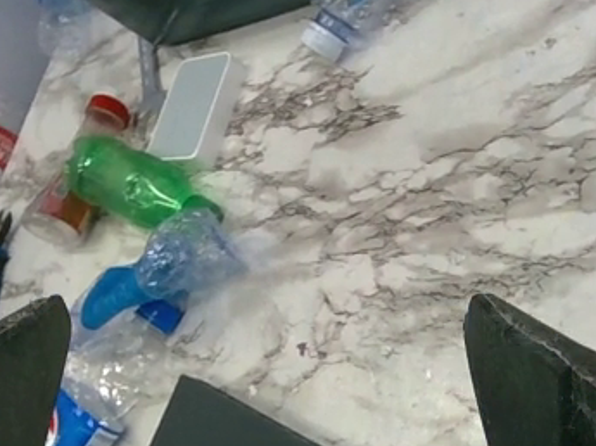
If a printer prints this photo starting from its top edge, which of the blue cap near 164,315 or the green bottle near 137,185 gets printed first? The green bottle.
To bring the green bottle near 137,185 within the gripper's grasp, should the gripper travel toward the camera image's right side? No.
